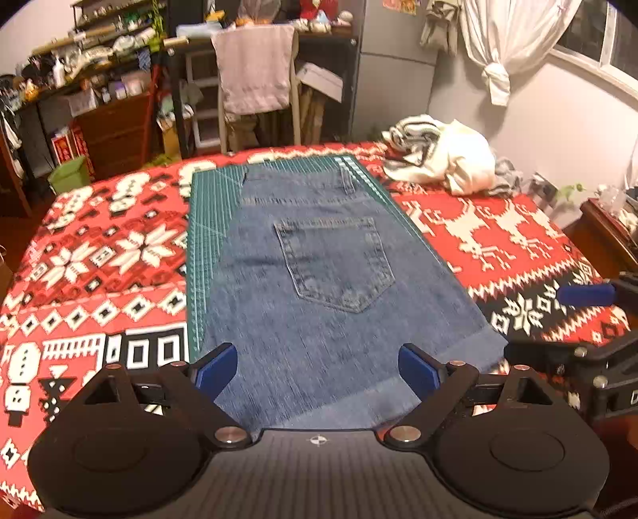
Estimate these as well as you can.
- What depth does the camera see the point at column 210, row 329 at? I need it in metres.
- 0.248 m
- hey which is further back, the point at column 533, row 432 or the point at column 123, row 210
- the point at column 123, row 210
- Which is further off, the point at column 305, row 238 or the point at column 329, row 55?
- the point at column 329, row 55
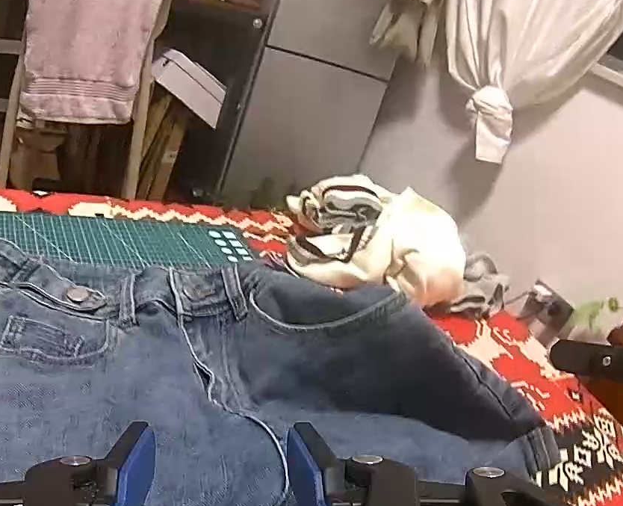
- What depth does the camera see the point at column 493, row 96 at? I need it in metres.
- 1.494 m
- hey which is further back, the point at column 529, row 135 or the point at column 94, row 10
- the point at column 529, row 135
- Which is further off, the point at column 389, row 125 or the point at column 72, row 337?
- the point at column 389, row 125
